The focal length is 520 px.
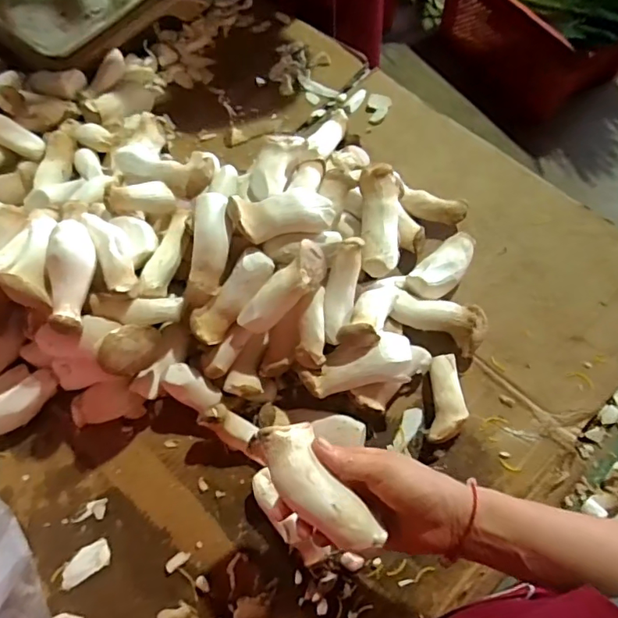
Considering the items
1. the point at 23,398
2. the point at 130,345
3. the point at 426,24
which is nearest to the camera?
the point at 130,345

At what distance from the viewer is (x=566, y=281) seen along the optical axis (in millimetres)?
590

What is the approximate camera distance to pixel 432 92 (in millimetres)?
1594

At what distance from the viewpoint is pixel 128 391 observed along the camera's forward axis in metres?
0.540

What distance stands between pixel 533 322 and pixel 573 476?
165 millimetres

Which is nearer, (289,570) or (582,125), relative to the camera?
(289,570)

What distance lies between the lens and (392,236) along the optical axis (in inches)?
21.15

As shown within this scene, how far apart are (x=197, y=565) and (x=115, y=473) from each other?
0.127 metres

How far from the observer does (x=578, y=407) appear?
21.77 inches

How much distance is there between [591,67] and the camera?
1.459 metres

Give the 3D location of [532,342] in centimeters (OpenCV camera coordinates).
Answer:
(24.8, 3.8, 57.8)

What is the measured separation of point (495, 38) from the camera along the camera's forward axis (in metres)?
1.589

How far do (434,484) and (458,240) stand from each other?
0.991 ft

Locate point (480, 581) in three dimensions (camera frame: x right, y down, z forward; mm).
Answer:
(161, 257, 492)

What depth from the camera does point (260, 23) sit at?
78.0cm

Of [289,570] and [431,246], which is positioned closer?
[289,570]

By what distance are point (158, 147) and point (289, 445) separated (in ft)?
1.454

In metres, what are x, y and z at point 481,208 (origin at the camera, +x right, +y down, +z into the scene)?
(0.211, -0.122, 0.637)

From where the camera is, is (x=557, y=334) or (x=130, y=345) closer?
(x=130, y=345)

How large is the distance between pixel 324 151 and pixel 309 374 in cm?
29.3

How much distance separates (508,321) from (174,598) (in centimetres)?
45.3

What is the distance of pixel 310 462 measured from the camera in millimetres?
394

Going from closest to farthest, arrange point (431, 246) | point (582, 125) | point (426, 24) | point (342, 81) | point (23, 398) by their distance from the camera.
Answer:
point (23, 398) → point (431, 246) → point (342, 81) → point (582, 125) → point (426, 24)
